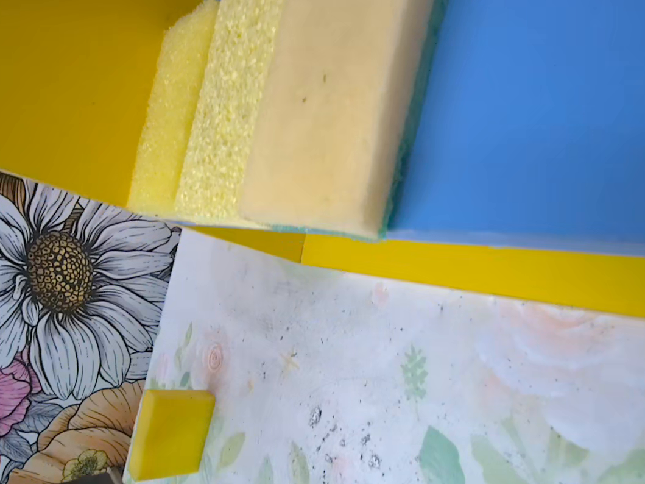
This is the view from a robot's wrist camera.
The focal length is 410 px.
Comparing the point at (x=66, y=169) with the yellow sponge at pixel (x=173, y=441), the nearer to the camera is the point at (x=66, y=169).
Between the point at (x=620, y=453) and the point at (x=301, y=185), the distance is 7.6 in.
The estimated depth of the point at (x=252, y=92) from the camera is 7.8 in.
The camera sees the point at (x=292, y=147) at a depth of 6.1 in.
Looking through the camera, the point at (x=301, y=185) is about 5.7 in away.
